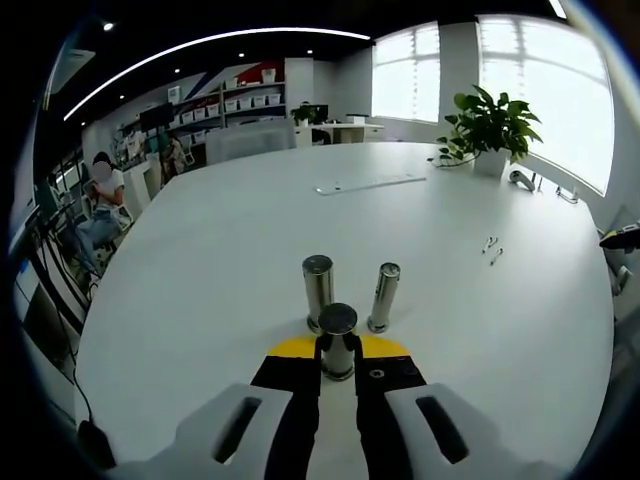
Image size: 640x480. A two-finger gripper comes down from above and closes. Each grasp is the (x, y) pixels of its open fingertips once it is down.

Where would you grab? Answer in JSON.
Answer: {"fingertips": [[360, 296], [406, 303]]}

